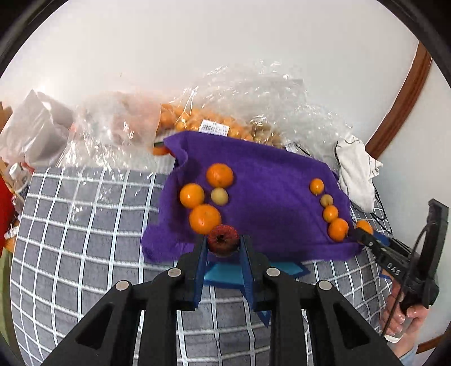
A gripper closing on the pale yellow fruit at pixel (219,196) needs an opening of about 0.024m.
As the crow flies, the grey checked bedspread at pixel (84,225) to the small dark red fruit at pixel (223,240) is 0.199m.
When the blue star and the small dark red fruit at pixel (223,240) are compared by distance to the camera, the closer is the small dark red fruit.
Of the pair the purple cloth and the grey checked bedspread, the one farther out is the purple cloth.
